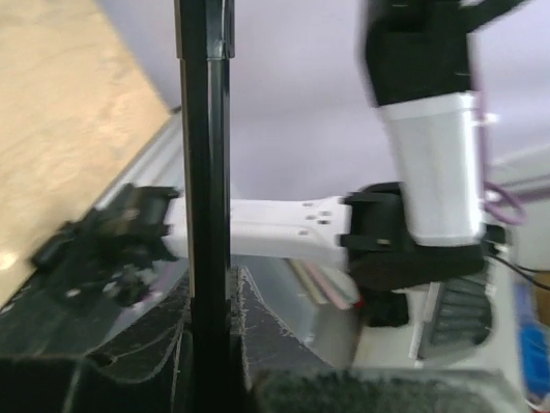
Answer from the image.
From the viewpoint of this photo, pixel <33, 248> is 51.0 centimetres away.
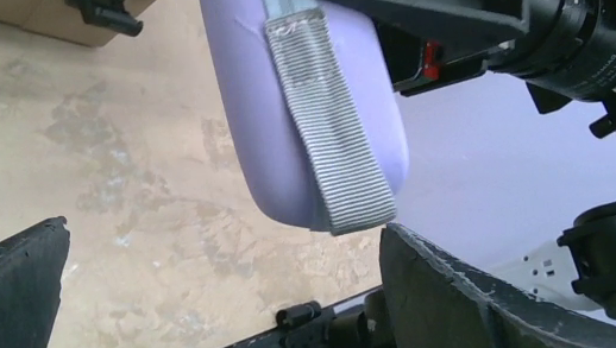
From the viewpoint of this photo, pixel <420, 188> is 96.3 centimetres away.
